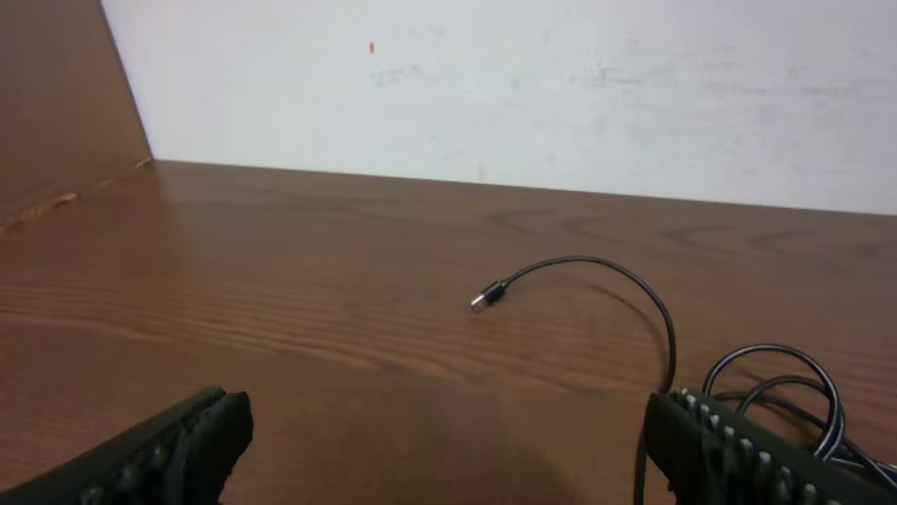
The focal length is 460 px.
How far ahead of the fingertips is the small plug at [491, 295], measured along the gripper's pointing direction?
26.7 cm.

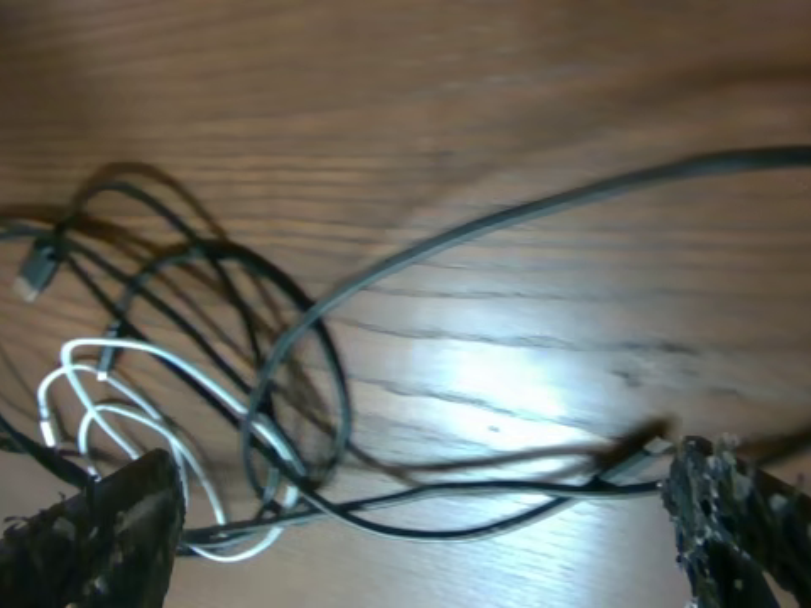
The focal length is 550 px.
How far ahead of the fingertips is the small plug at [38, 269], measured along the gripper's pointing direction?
18.0 cm.

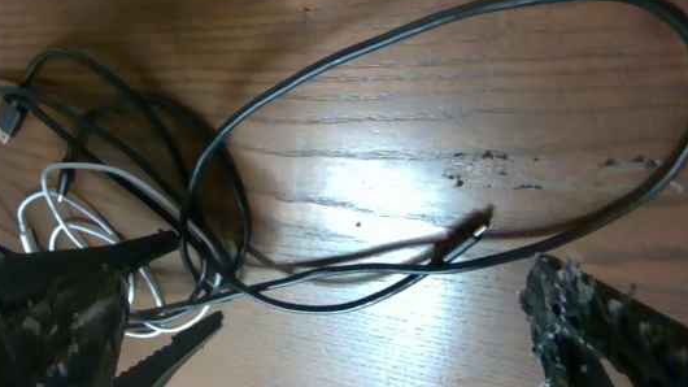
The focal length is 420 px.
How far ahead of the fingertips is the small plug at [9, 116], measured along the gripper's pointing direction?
18.1 cm.

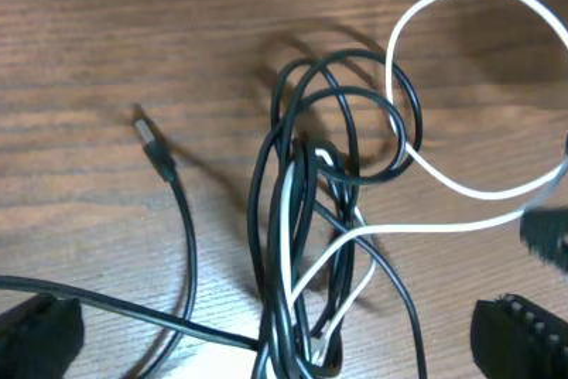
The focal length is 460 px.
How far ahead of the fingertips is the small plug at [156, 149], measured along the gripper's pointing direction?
15.6 cm.

